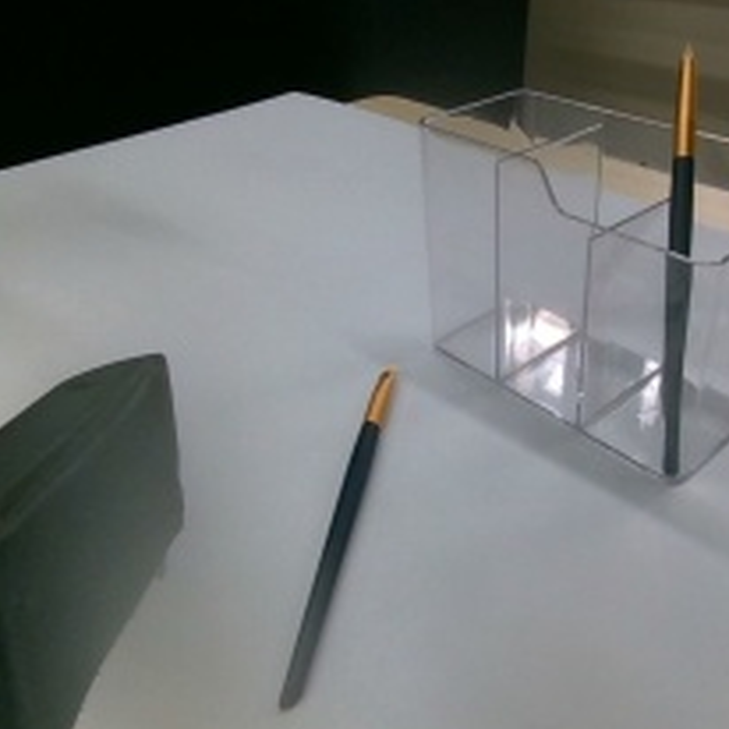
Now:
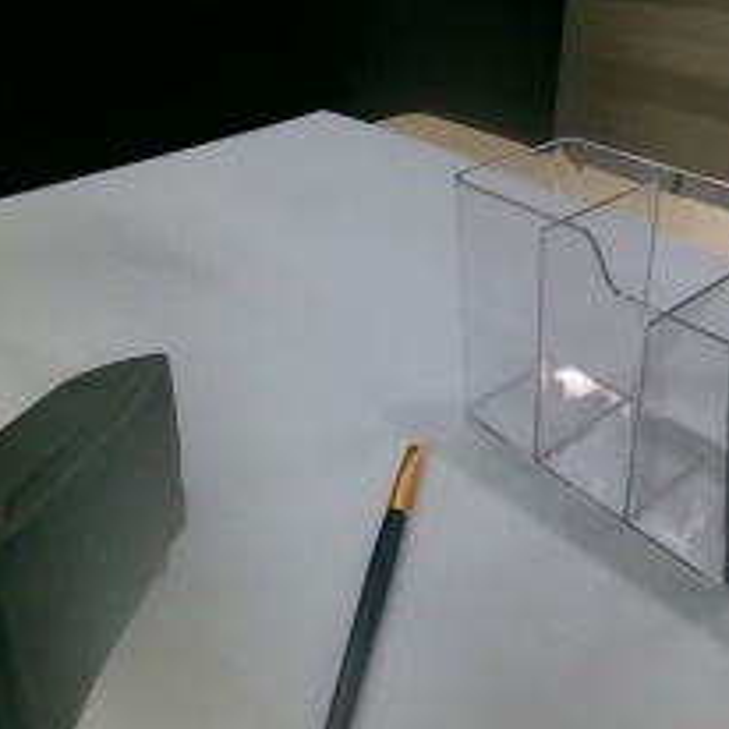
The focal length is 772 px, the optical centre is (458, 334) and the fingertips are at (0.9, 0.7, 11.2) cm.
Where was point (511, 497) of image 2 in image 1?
[476, 413]
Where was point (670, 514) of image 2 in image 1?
[617, 422]
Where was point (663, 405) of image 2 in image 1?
[609, 330]
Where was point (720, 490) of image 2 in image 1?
[658, 391]
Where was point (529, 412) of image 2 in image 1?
[490, 340]
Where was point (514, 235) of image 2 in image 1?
[473, 169]
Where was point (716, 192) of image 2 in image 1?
[653, 138]
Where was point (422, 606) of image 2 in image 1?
[396, 502]
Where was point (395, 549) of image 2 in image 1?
[370, 455]
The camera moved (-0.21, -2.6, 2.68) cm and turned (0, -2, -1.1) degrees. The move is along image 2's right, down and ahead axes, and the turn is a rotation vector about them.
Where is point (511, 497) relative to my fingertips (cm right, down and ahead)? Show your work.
Match in image 1: (476, 413)
Lens distortion: small
Corrected for the turn = (476, 413) rotated by (0, 2, 1.1) degrees = (501, 414)
Parallax in y = 414 − 497 = -83 px
Pixels from centre = 414 − 334 = 80 px
Depth = (focal length × move down − pixels from centre × move ahead) / parallax = (772 × (-2.6) − 80 × 2.68) / (-83) = (-2007.2 − 214.4) / (-83) = -2221.6 / (-83) = 26.8 cm
Right of the camera = (x − centre x) × depth / focal length = (511 − 458) × 26.8 / 772 = 1.8 cm
Down from the camera = (y − centre y) × depth / focal length = (497 − 334) × 26.8 / 772 = 5.7 cm
Offset = (right, down, depth) − fingertips = (1.8, 5.7, 26.8) − (0.9, 0.7, 11.2) = (0.9, 5.0, 15.6) cm
Would closing now pinch that exact spot? no
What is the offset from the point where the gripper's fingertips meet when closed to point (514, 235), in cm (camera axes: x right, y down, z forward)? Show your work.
Match in image 1: (473, 169)
Lens distortion: small
Corrected for the turn = (473, 169) rotated by (0, 2, 1.1) degrees = (503, 169)
Parallax in y = 169 − 235 = -66 px
Pixels from centre = 169 − 334 = -165 px
Depth = (focal length × move down − pixels from centre × move ahead) / parallax = (772 × (-2.6) − (-165) × 2.68) / (-66) = (-2007.2 − (-442.2)) / (-66) = -1565 / (-66) = 23.7 cm
Right of the camera = (x − centre x) × depth / focal length = (514 − 458) × 23.7 / 772 = 1.7 cm
Down from the camera = (y − centre y) × depth / focal length = (235 − 334) × 23.7 / 772 = -3.0 cm
Offset = (right, down, depth) − fingertips = (1.7, -3.0, 23.7) − (0.9, 0.7, 11.2) = (0.8, -3.7, 12.5) cm
Would closing now pinch that exact spot? no
